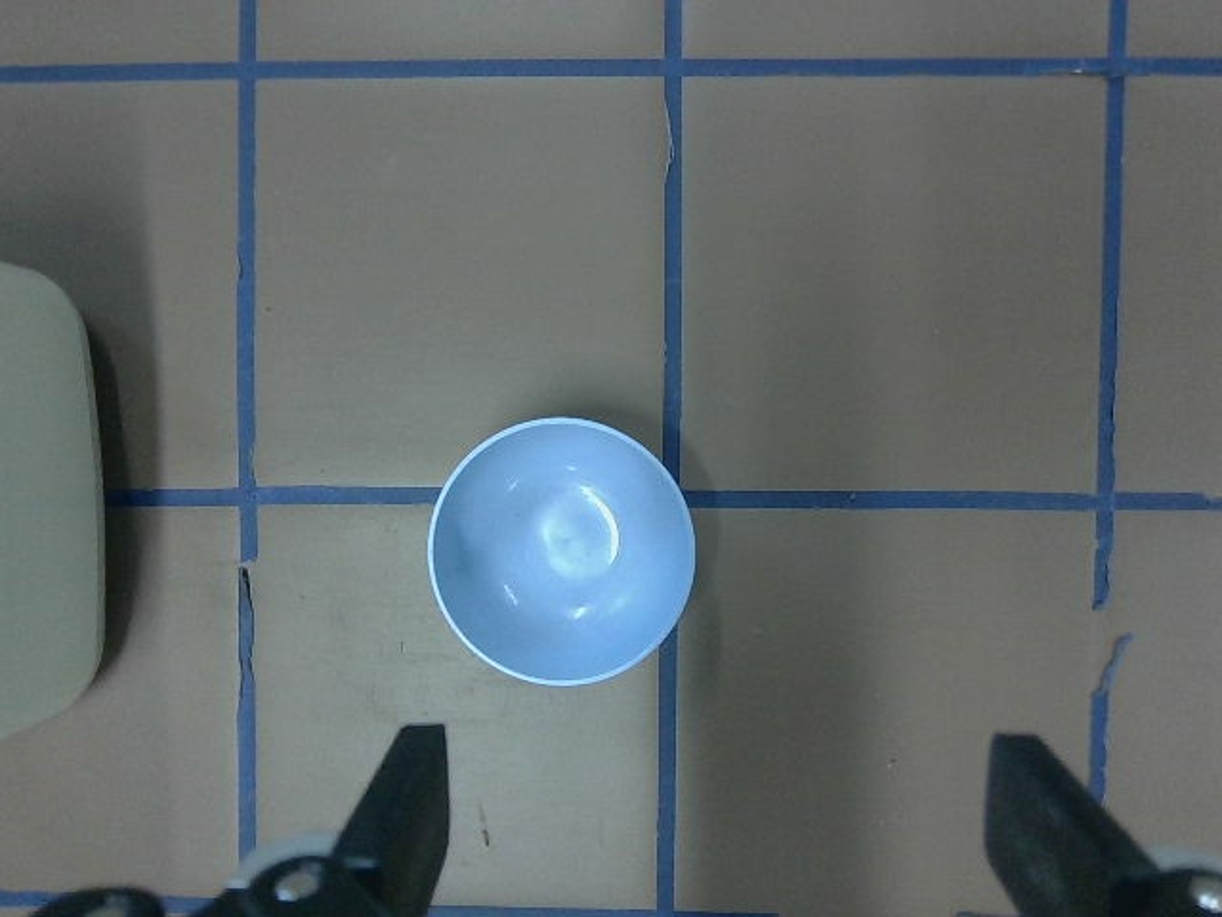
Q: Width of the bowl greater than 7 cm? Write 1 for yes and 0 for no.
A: 1
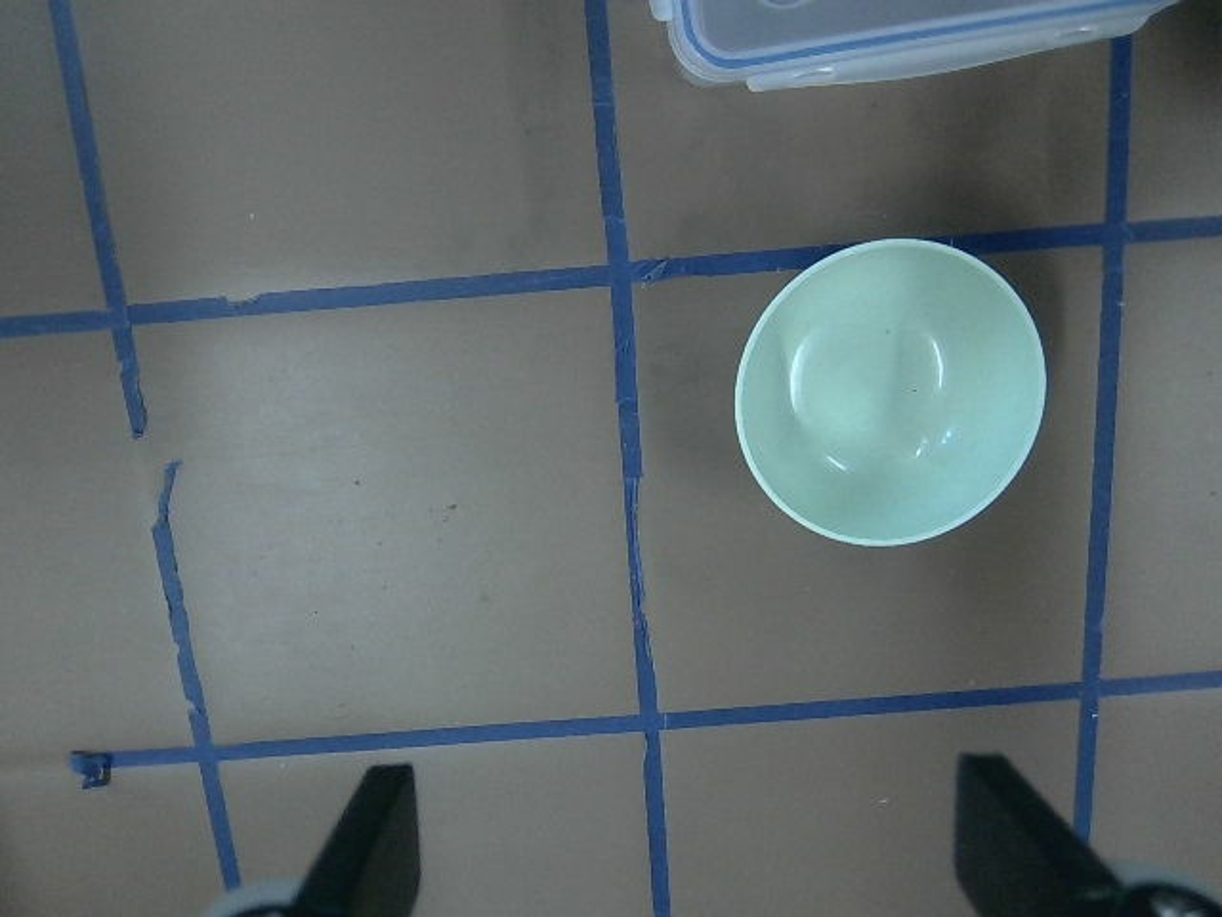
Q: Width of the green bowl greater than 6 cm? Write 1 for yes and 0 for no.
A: 1
